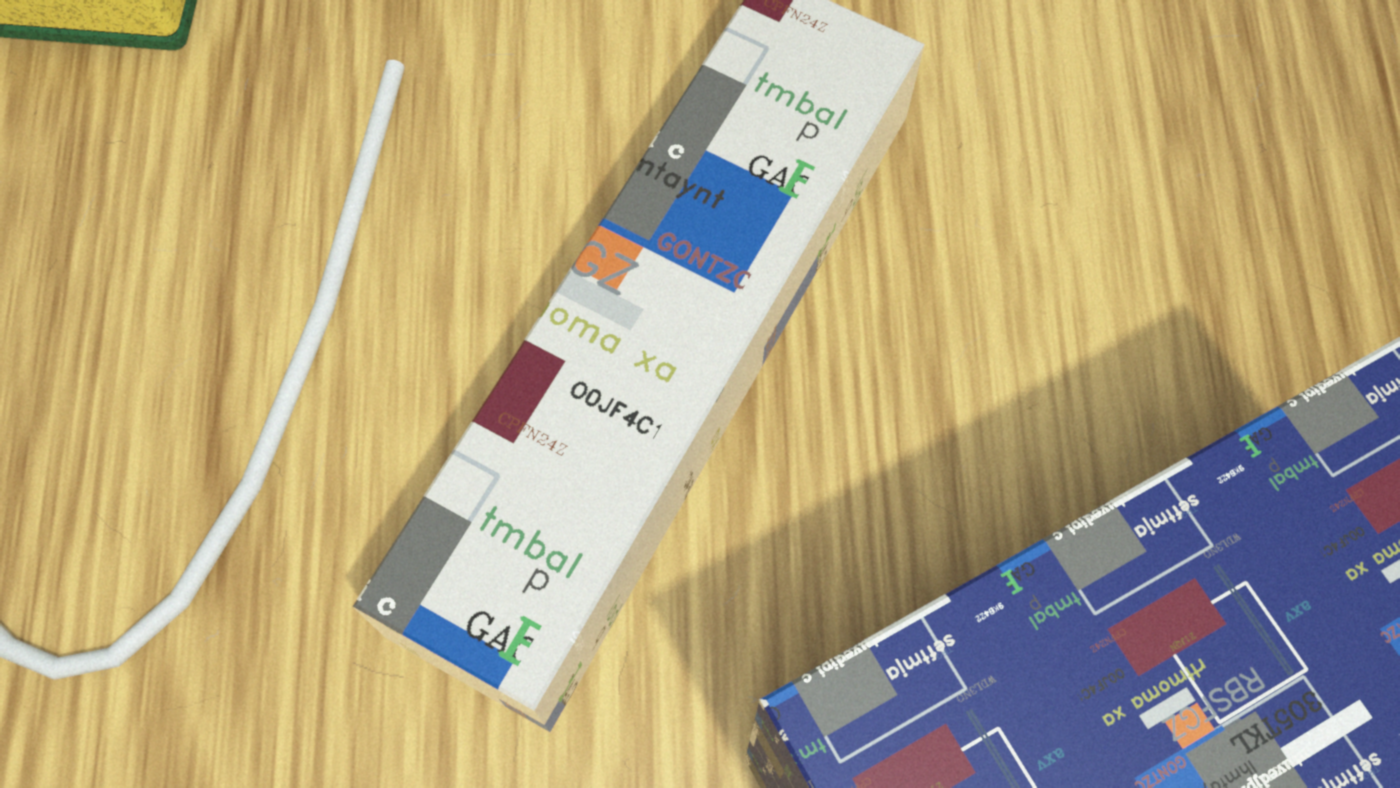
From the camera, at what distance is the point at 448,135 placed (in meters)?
0.388

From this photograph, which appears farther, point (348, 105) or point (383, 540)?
point (348, 105)

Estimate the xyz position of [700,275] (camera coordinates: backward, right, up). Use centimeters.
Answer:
(-33.4, 0.0, 2.7)

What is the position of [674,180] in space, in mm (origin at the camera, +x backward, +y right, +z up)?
(-342, -6, 50)

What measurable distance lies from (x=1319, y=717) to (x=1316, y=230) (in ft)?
0.572

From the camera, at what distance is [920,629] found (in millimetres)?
249

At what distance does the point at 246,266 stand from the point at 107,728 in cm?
11.9

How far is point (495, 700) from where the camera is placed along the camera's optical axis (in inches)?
13.09

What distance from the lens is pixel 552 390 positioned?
32.4cm

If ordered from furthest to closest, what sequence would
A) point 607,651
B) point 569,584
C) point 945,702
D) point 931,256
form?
point 931,256 → point 607,651 → point 569,584 → point 945,702

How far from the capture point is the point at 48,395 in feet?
1.187

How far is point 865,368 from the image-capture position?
364 mm

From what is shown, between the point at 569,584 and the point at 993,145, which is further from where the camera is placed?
the point at 993,145

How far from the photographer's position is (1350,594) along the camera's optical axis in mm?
251

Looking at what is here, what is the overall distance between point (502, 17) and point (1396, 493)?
259 millimetres

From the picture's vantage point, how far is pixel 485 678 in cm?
30.1

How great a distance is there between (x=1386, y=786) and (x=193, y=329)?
28.6 centimetres

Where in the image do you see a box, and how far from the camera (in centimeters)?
(643, 356), 32.7 centimeters
